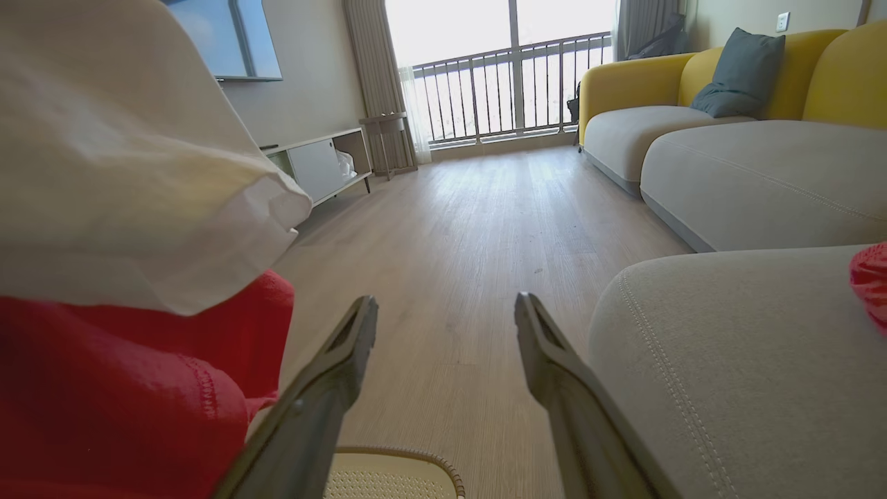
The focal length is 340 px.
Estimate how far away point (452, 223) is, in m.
1.756
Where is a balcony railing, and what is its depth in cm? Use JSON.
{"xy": [485, 101], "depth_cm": 337.1}
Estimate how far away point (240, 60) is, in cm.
177.7
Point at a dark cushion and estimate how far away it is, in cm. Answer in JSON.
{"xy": [737, 92], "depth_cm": 139.0}
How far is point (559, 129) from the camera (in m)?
3.319
